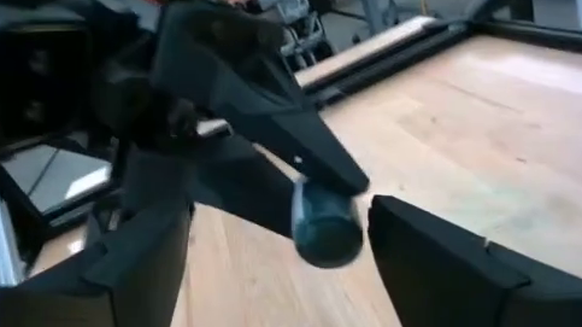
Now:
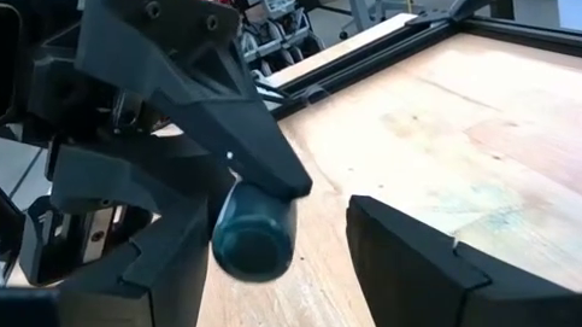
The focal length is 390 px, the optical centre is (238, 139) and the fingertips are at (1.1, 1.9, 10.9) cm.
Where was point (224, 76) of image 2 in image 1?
[276, 86]
